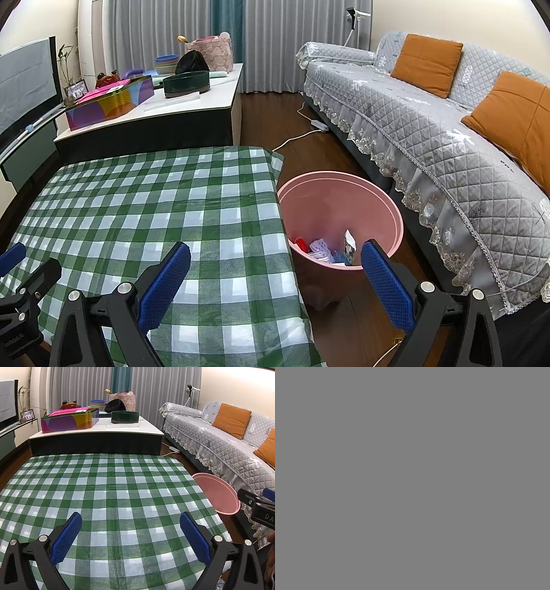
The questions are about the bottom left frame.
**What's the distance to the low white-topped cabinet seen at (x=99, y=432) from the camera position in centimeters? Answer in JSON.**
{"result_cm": 41.7}

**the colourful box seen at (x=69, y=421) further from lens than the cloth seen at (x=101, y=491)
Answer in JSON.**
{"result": true}

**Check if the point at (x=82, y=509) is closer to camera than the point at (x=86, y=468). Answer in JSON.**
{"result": true}

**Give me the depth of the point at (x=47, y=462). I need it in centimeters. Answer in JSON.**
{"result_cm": 39.6}

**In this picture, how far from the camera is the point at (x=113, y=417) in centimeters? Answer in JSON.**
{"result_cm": 53.6}

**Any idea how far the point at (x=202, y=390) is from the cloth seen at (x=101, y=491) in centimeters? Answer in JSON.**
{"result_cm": 263.8}

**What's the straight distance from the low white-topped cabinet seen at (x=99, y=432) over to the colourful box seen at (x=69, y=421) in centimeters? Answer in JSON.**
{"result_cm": 14.3}

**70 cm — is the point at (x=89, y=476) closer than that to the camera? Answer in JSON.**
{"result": true}

